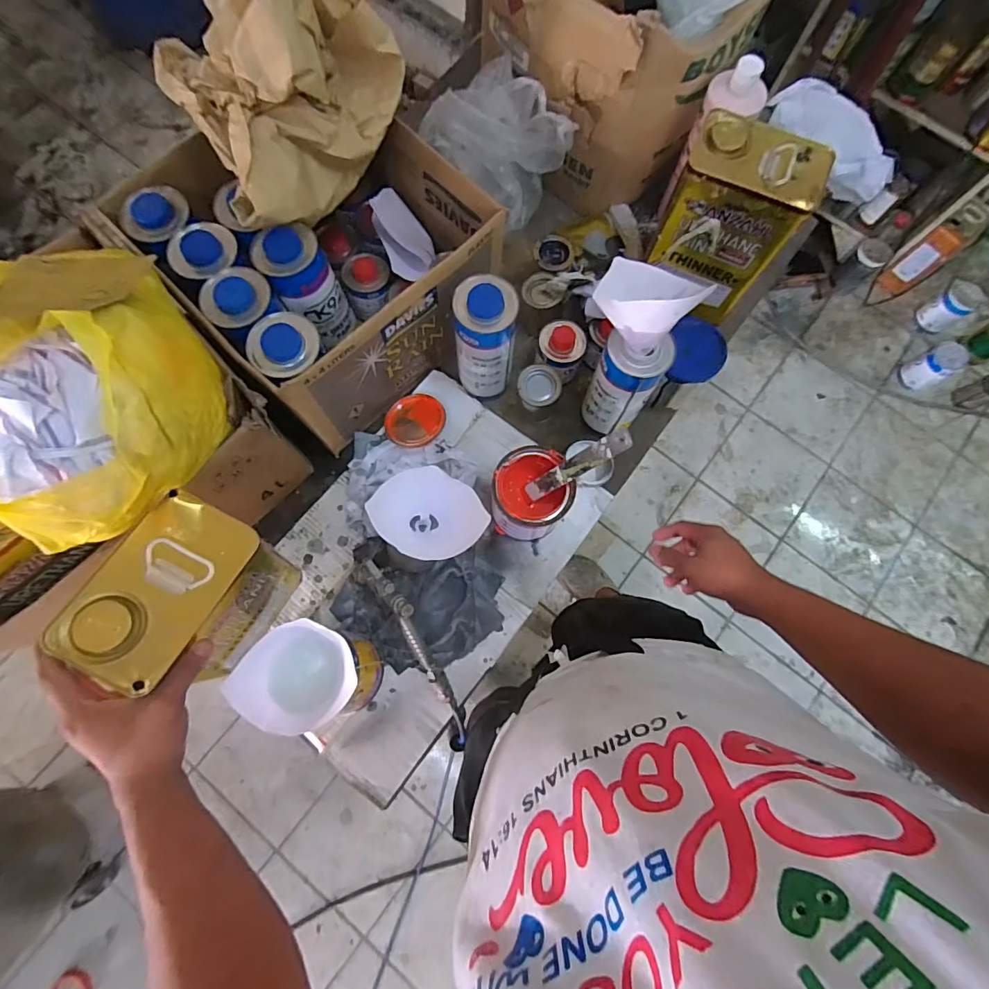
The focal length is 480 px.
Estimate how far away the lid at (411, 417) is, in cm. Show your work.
Edge pixels: (384, 420), (446, 420)
Physical size parallel to the image plane ≈ 9.5 cm
Size in pixels = 446 − 384 = 62 px
Depth = focal length × physical size / size in pixels = 480 × 9.5 / 62 = 73.5 cm
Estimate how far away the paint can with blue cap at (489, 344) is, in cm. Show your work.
Edge pixels: (485, 274), (485, 399)
Physical size parallel to the image plane ≈ 17.8 cm
Size in pixels = 399 − 274 = 125 px
Depth = focal length × physical size / size in pixels = 480 × 17.8 / 125 = 68.4 cm
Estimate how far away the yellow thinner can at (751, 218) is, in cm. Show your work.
Edge pixels: (774, 127), (697, 315)
Physical size parallel to the image plane ≈ 29.1 cm
Size in pixels = √((774 − 697)² + (315 − 127)²) = 203 px
Depth = focal length × physical size / size in pixels = 480 × 29.1 / 203 = 68.8 cm
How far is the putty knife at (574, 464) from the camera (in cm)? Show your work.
Edge pixels: (526, 494), (630, 434)
Physical size parallel to the image plane ≈ 14.8 cm
Size in pixels = √((630 − 526)² + (494 − 434)²) = 120 px
Depth = focal length × physical size / size in pixels = 480 × 14.8 / 120 = 59.2 cm
